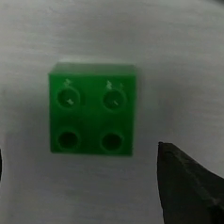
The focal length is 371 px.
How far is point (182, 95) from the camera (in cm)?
15.0
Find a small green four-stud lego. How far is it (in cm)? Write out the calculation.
Pixel: (91, 109)
Edges: (49, 109), (134, 109)
Apparent size = 134 - 49 = 85 px
Physical size ≈ 3.1 cm
Distance = focal length × physical size / apparent size = 371 × 3.1 / 85 = 13.5 cm
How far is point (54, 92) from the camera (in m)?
0.133
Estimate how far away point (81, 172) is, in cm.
16.5
